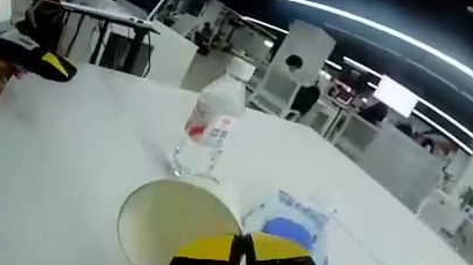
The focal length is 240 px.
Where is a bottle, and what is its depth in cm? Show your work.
Location: (217, 114)
Endpoints: (194, 109), (233, 130)
Size in the image = sqrt((233 - 194)^2 + (130 - 109)^2) = 44 px
Physical size ≈ 5.5 cm
Distance = focal length * physical size / size in the image = 240 * 5.5 / 44 = 30.0 cm
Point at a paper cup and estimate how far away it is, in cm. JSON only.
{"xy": [165, 213], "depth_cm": 12.0}
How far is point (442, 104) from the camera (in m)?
3.902
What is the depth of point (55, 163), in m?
0.225
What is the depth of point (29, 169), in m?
0.190
